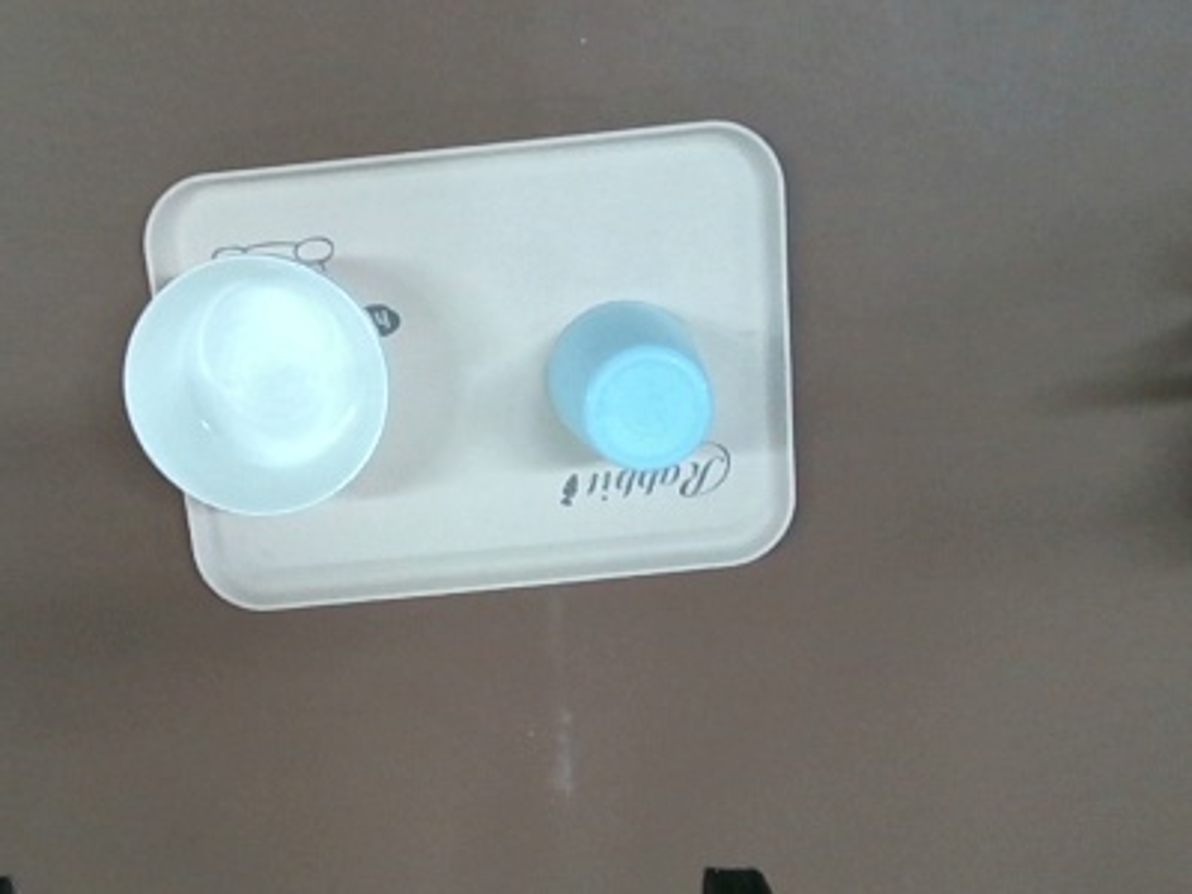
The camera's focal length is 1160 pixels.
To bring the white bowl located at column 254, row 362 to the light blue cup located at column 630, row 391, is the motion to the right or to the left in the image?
right
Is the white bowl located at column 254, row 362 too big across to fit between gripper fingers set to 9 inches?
no
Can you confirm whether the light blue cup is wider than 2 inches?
yes
